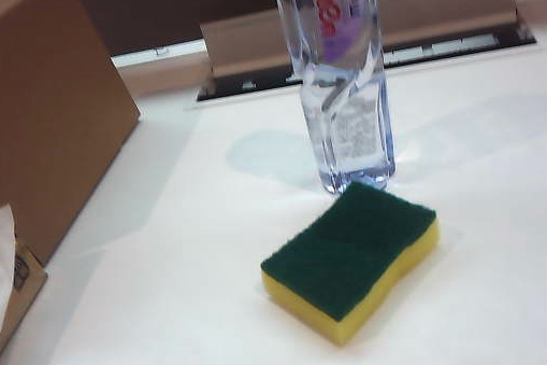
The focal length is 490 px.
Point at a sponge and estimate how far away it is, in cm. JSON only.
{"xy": [334, 272], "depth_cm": 30.4}
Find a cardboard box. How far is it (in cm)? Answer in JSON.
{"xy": [30, 111], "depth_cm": 41.6}
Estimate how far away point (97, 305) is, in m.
0.373
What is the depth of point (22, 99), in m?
0.409
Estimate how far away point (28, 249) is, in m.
0.400
